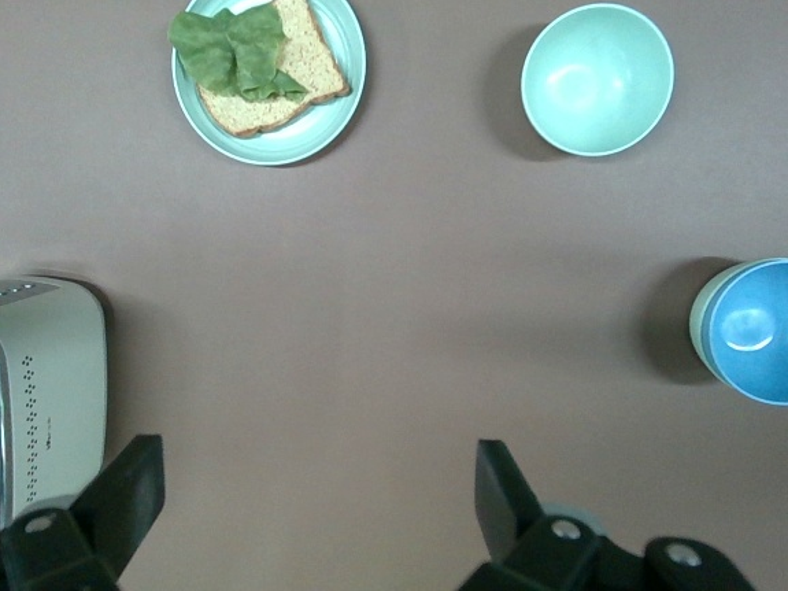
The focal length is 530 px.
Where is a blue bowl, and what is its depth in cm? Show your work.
Location: (750, 333)
Opposite edges: (738, 266), (738, 391)
Size in pixels = 391 - 266 = 125 px
Real size ≈ 12.1 cm
Depth = focal length · real size / size in pixels = 530 · 12.1 / 125 = 51.3 cm
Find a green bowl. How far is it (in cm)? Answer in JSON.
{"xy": [695, 332], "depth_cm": 51.9}
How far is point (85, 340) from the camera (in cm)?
55.9
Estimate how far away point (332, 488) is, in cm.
61.6
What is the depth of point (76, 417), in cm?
55.1
